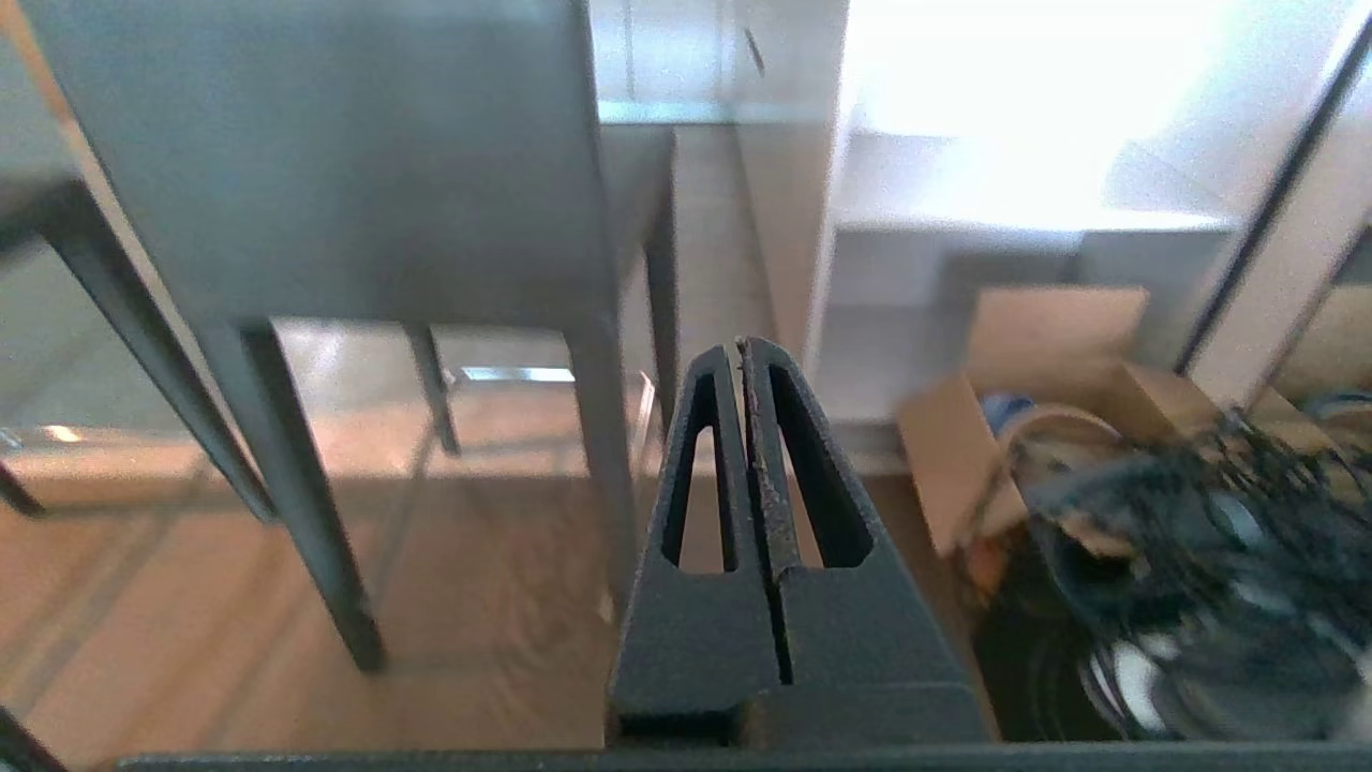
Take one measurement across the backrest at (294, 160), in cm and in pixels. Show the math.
True size ≈ 35.3 cm
Opposite edges: (101, 160), (597, 160)
Size in the image = 597 - 101 = 496 px
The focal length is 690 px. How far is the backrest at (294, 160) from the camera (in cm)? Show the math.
Depth = focal length × true size / size in the image = 690 × 35.3 / 496 = 49.1 cm
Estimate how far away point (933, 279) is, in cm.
127.8
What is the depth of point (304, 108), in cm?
44.3
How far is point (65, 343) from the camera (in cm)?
139.9
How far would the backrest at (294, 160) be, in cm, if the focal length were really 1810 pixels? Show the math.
Depth = focal length × true size / size in the image = 1810 × 35.3 / 496 = 128.8 cm
